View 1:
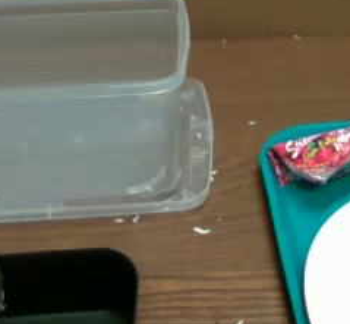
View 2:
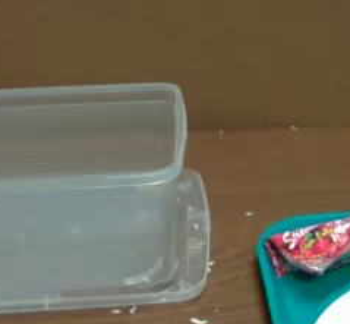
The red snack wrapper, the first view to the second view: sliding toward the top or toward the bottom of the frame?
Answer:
toward the bottom
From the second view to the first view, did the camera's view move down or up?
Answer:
down
